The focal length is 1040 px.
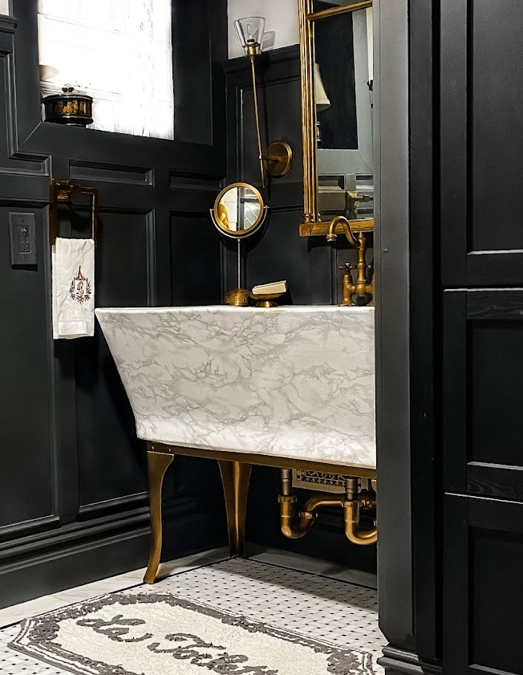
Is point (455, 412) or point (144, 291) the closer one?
point (455, 412)

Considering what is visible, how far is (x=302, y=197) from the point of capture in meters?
3.99

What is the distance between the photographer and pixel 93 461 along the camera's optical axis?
374 cm

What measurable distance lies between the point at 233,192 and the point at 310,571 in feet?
4.93

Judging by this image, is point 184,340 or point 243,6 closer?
point 184,340

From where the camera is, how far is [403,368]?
93.4 inches

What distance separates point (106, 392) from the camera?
3.78 meters

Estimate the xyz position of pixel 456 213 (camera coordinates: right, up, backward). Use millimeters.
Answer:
(405, 258, -2249)

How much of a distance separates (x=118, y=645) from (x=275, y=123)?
82.9 inches

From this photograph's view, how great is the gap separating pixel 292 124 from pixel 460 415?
206 cm

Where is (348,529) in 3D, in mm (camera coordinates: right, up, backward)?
(284, -628, -3408)

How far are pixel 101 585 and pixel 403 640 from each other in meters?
1.56

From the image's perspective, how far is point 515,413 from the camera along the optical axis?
219cm

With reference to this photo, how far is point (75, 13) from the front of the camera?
3857 mm

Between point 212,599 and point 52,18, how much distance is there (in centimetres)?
213

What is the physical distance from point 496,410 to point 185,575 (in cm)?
190

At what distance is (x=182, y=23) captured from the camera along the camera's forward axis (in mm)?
4203

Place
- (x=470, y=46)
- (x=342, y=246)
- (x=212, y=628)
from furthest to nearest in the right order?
(x=342, y=246) > (x=212, y=628) > (x=470, y=46)

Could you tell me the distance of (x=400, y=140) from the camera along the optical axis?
2.33 m

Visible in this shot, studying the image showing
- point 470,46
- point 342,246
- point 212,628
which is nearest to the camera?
point 470,46

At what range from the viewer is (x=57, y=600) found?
349 centimetres

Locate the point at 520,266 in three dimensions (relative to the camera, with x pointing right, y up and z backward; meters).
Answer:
(0.52, 0.14, -2.16)

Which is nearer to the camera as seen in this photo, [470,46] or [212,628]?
[470,46]
